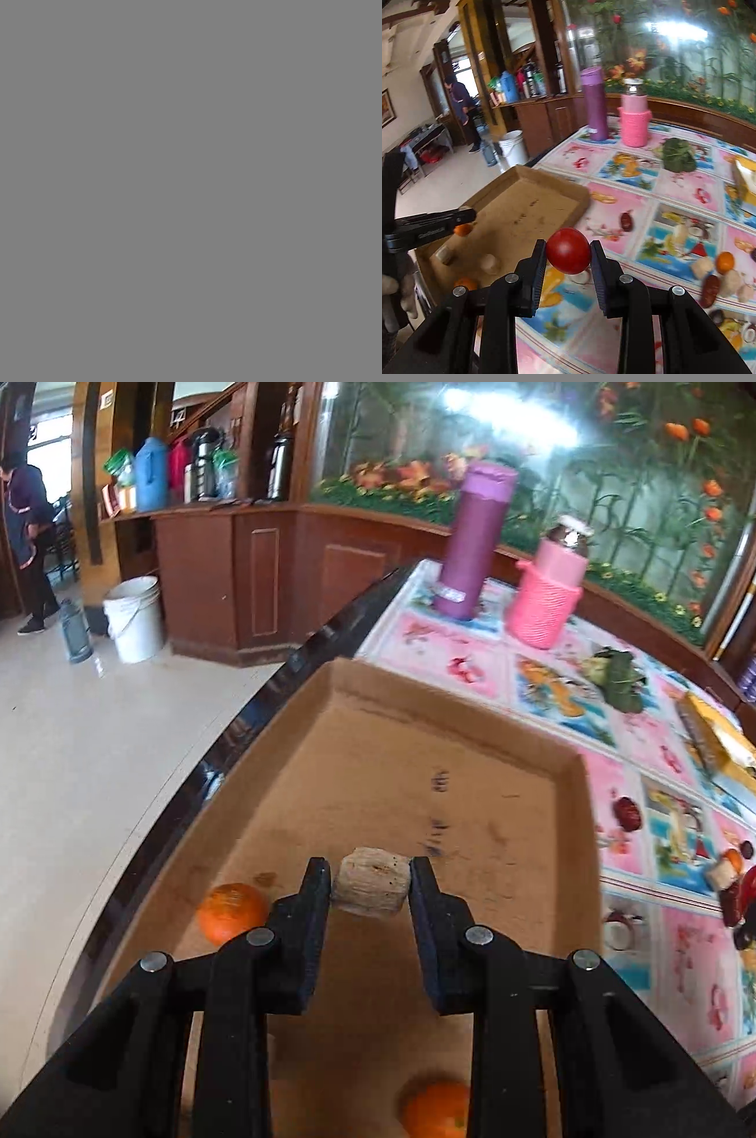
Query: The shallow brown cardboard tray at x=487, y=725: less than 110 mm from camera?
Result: No
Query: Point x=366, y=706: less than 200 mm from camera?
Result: No
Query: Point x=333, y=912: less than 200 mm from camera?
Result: Yes
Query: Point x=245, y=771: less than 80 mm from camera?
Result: No
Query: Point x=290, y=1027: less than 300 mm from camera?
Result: Yes
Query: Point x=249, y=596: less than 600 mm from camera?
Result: No
